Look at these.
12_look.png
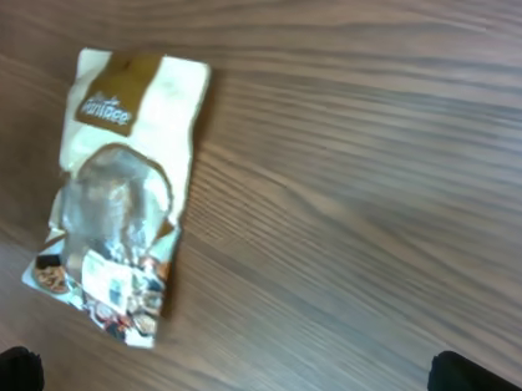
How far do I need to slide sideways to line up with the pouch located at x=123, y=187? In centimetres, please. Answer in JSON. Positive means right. {"right_cm": -9.5}
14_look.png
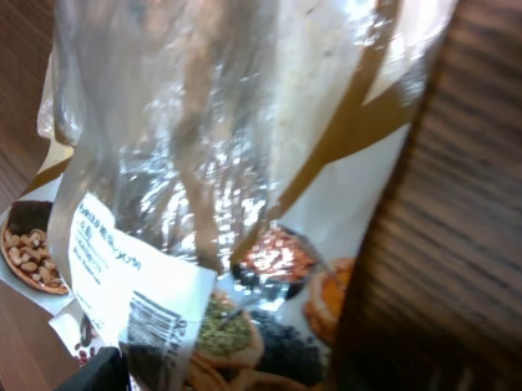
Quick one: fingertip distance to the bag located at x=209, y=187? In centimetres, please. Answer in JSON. {"estimate_cm": 4.5}
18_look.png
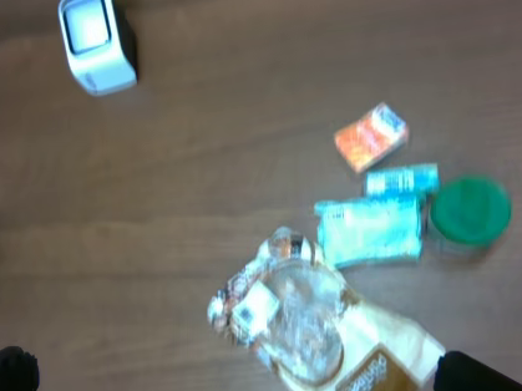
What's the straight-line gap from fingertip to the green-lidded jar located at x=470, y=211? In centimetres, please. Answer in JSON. {"estimate_cm": 35.0}
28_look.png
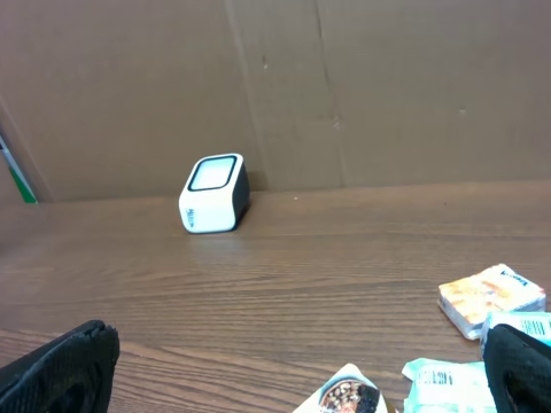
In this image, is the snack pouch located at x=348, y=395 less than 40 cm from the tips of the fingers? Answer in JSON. {"estimate": true}
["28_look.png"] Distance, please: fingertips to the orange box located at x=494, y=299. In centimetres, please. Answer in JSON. {"estimate_cm": 27.7}
